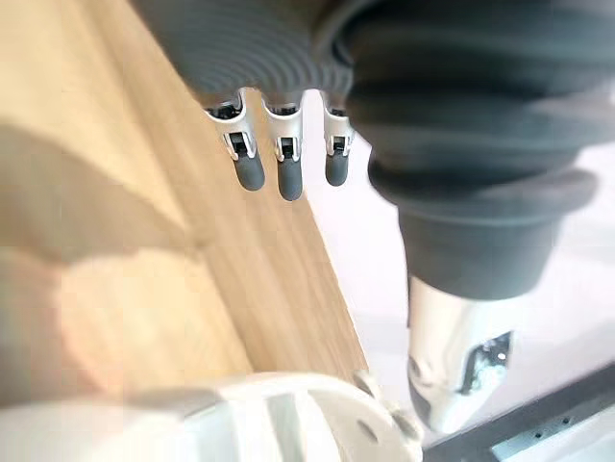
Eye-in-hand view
Distance of point x=189, y=427 from the lens in millimeters? A rough figure will do. Answer in JSON.
=> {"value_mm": 93}
Distance of point x=365, y=96 from the lens in millimeters? A rough figure will do. Answer in JSON.
=> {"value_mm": 56}
Distance of point x=254, y=232 from the lens in millimeters? A rough figure will do. Answer in JSON.
=> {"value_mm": 143}
